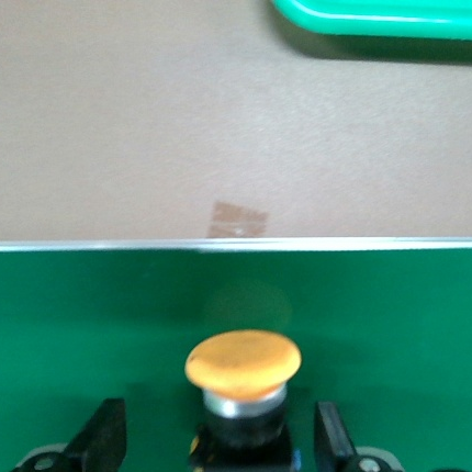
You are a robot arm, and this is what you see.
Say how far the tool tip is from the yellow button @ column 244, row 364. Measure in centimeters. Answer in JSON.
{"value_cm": 3.7}

